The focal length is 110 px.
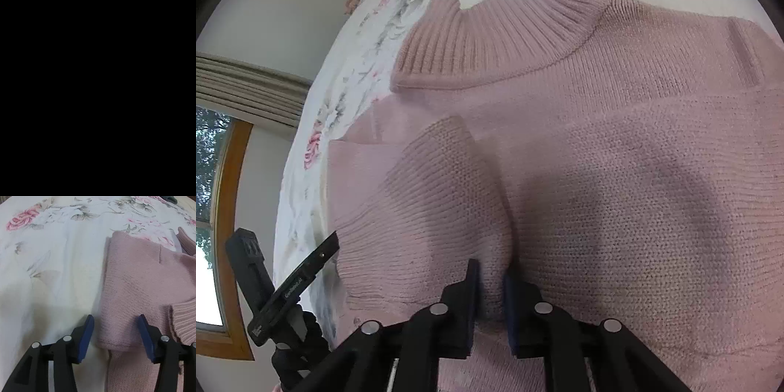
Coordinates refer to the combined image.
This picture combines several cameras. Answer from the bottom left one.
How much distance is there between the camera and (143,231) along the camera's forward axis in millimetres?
199

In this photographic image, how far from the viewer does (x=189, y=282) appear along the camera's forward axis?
0.16 m

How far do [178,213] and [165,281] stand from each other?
49.7 cm

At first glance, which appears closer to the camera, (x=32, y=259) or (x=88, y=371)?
(x=88, y=371)

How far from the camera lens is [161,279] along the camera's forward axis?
0.15 metres

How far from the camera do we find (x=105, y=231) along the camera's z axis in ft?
0.57

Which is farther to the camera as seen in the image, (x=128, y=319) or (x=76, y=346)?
(x=128, y=319)

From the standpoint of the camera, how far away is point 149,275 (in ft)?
0.47

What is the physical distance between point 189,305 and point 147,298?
7.7 centimetres

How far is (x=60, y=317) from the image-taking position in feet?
0.35

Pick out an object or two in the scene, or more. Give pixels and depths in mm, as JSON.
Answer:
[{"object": "flowered bedspread", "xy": [51, 247], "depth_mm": 141}, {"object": "pink knitted sweater", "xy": [144, 278], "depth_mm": 137}]

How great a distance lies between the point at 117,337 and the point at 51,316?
2.70 inches

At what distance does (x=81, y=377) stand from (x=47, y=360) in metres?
0.04

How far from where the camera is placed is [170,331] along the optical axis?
110mm

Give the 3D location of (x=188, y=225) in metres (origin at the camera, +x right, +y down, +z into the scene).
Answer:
(0.376, -0.302, 0.290)

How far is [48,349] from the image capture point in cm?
7.4

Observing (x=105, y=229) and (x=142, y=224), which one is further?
(x=142, y=224)

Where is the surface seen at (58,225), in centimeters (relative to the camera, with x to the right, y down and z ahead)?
(-7.8, -12.3, 17.0)
